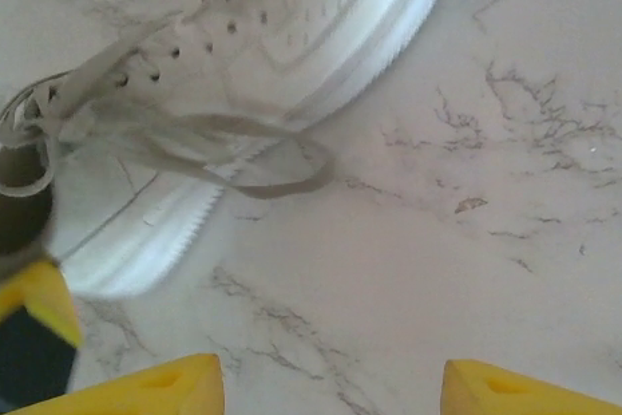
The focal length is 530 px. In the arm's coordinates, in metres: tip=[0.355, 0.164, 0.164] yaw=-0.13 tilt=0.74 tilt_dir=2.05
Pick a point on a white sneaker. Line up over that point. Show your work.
White sneaker: at (317, 3)
Going straight down, the gripper lands at: (497, 313)
Offset right in the image ~ -0.054 m
Offset up in the image ~ 0.127 m
Image right, in the arm's axes = (cos(yaw), sin(yaw)) = (cos(-0.13), sin(-0.13)) = (0.992, -0.130)
Image up, in the arm's axes = (-sin(yaw), cos(yaw)) = (0.130, 0.992)
Move = offset right * image right + offset up * image up = -0.054 * (0.992, -0.130) + 0.127 * (0.130, 0.992) = (-0.037, 0.133) m
Target = tip + move = (0.355, 0.164) + (-0.037, 0.133) = (0.318, 0.297) m
Distance to move = sqrt((-0.037)**2 + 0.133**2) = 0.138 m
Lined up already (within 0.02 m)? 0.138 >= 0.02, so no
